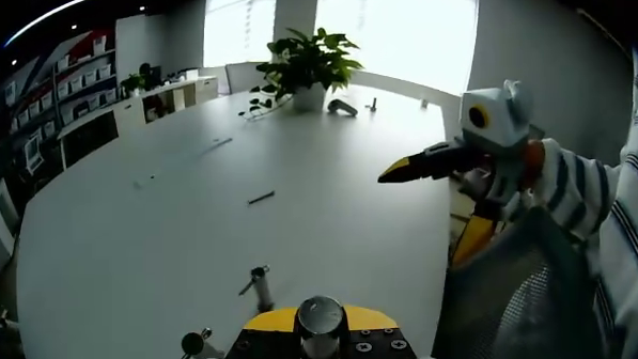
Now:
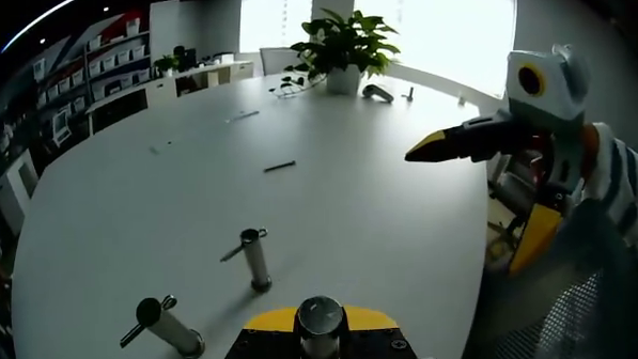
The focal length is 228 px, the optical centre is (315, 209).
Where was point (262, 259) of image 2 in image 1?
[267, 288]
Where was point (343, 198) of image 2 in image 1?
[320, 222]
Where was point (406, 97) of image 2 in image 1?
[370, 108]
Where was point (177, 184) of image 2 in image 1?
[170, 221]
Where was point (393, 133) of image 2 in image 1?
[360, 146]
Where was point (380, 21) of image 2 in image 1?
[343, 38]
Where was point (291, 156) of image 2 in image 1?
[269, 185]
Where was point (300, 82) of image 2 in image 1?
[268, 104]
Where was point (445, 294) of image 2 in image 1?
[414, 295]
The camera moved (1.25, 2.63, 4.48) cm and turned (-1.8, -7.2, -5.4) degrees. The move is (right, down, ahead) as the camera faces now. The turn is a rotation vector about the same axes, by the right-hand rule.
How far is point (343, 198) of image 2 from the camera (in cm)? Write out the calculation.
Match in image 1: (320, 222)
Lens distortion: small
Without the rotation = (320, 222) rotated by (1.8, 7.2, 5.4) degrees = (348, 217)
Shift in y = 217 - 198 = 19 px
Pixels from centre = 217 - 209 = 8 px
Depth = (focal length * move down - pixels from centre * move ahead) / shift = (228 * 2.63 - 8 * 4.48) / 19 = (599.64 - 35.84) / 19 = 563.8 / 19 = 29.7 cm
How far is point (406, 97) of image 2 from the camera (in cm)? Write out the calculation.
Match in image 1: (370, 108)
Lens distortion: too large to triangulate
Estimated depth: about 90.5 cm
